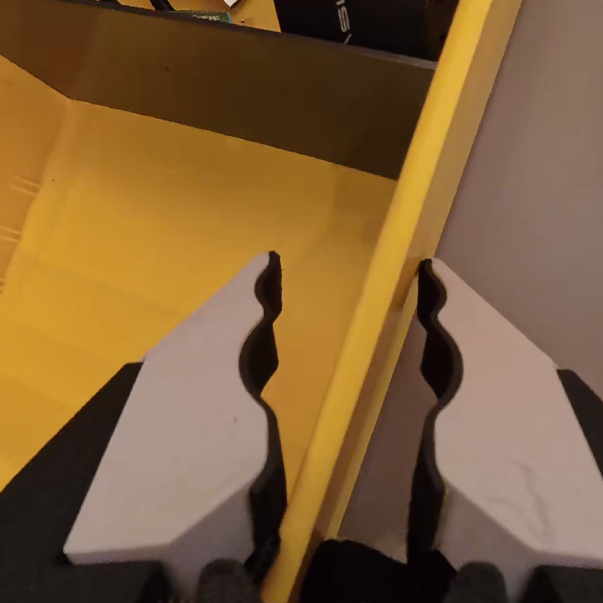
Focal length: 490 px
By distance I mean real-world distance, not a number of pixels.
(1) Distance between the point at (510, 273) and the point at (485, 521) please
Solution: 120 millimeters
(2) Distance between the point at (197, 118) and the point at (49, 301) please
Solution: 105 millimeters
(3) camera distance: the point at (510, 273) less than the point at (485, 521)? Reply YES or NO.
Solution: NO
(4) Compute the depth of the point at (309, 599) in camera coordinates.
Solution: 170 millimeters
